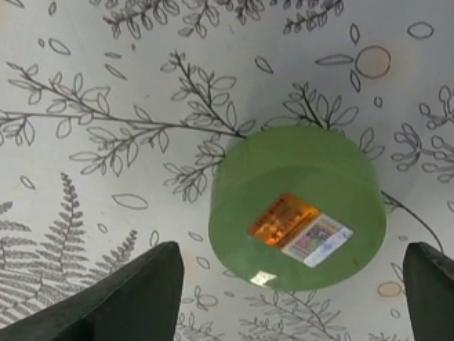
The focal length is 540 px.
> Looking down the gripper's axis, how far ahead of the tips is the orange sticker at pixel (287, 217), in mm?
6
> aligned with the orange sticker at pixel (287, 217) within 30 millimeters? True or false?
true
